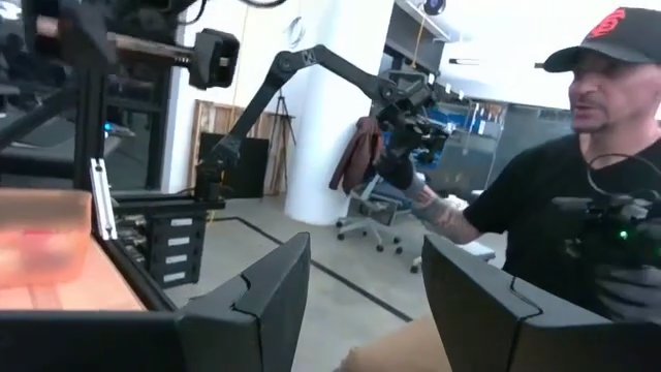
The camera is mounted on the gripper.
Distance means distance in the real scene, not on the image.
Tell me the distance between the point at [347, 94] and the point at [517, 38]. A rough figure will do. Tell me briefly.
279 centimetres or so.
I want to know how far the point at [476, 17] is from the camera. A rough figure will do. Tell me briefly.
I'd estimate 457 centimetres.
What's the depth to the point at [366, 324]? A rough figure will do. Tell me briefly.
The camera is 196 centimetres from the point at [366, 324].
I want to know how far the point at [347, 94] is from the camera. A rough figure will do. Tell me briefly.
Around 322 centimetres.
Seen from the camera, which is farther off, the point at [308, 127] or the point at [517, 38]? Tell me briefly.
The point at [517, 38] is farther.
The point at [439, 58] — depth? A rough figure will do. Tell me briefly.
Around 500 centimetres.
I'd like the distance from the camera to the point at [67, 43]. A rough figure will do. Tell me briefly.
29 centimetres or so.
